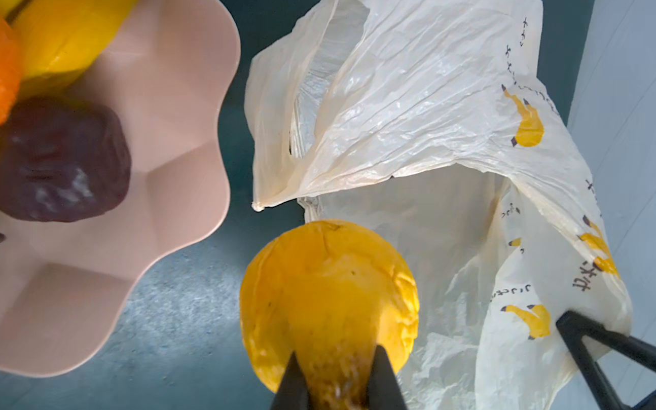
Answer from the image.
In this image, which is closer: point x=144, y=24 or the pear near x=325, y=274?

the pear near x=325, y=274

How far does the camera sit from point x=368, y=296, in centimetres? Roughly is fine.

9 cm

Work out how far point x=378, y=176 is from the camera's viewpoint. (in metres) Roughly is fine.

0.20 m

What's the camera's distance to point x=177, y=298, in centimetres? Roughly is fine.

27 cm

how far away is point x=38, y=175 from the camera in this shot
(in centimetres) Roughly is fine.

15 cm

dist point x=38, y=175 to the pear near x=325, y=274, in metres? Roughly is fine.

0.15 m

